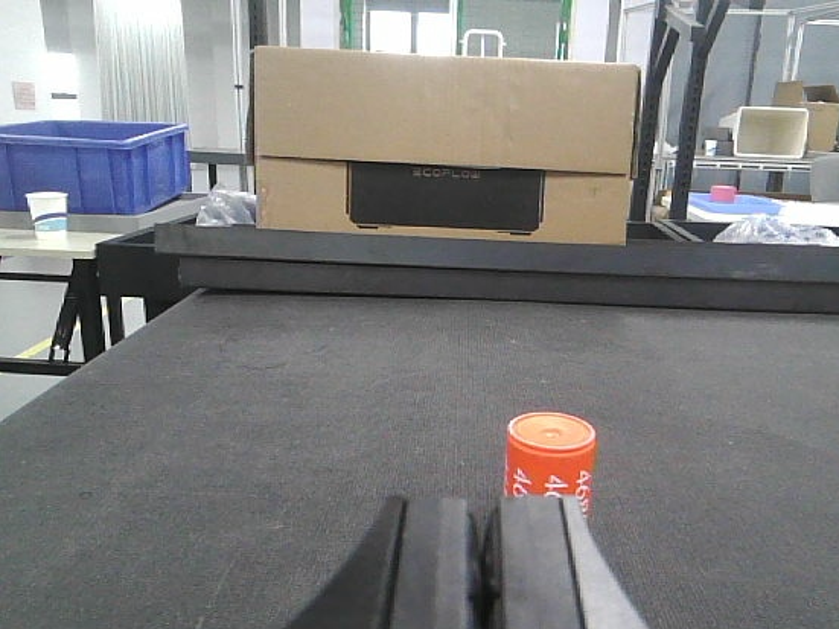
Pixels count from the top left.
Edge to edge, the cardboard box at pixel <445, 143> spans 203 mm.
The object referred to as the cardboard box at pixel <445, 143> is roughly 439 mm long.
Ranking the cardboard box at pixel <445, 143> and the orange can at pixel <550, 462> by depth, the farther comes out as the cardboard box.
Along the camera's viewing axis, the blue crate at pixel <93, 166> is 1292 mm out.
